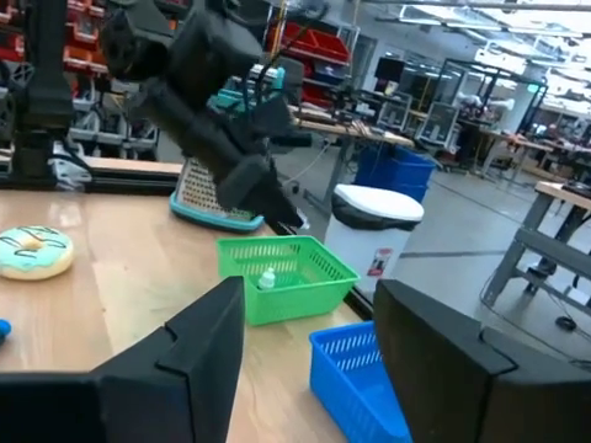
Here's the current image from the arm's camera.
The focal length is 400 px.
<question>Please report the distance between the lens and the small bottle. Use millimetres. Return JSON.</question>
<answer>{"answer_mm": 499}</answer>
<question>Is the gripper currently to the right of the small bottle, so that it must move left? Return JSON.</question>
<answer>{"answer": true}</answer>
